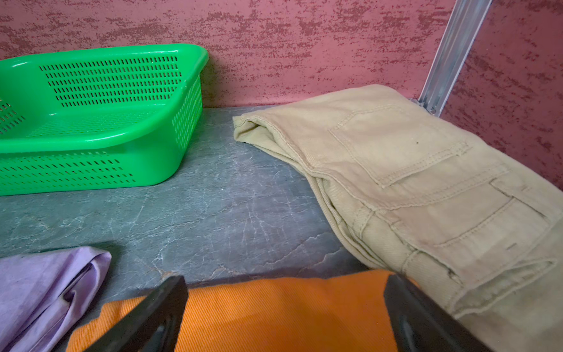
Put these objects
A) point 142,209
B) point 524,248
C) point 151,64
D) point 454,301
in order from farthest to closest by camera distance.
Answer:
point 151,64 > point 142,209 > point 524,248 > point 454,301

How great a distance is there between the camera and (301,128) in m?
0.31

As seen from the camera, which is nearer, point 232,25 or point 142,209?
point 142,209

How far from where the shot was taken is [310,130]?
0.31m

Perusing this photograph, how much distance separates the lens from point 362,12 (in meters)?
0.34

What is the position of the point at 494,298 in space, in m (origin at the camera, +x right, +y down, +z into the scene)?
(0.148, 0.079, 0.151)

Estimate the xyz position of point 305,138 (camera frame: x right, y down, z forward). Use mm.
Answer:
(34, -49, 296)

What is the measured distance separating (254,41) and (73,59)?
12.27 inches

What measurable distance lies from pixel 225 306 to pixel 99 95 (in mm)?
448

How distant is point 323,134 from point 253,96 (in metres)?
0.21

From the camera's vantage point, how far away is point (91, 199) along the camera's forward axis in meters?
0.28

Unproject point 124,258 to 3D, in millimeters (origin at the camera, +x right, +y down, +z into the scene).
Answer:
(-160, 78, 224)

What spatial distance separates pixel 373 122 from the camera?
1.005 feet

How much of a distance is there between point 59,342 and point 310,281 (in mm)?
204

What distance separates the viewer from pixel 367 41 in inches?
14.68

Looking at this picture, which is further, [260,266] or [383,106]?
[383,106]

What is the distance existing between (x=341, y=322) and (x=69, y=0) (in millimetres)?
550

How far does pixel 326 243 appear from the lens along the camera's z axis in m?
0.22

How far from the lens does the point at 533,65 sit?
0.25 m

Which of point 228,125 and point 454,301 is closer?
point 454,301

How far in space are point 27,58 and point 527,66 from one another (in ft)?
2.47

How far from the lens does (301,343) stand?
0.15 metres

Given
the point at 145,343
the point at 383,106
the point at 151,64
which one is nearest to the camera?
the point at 145,343
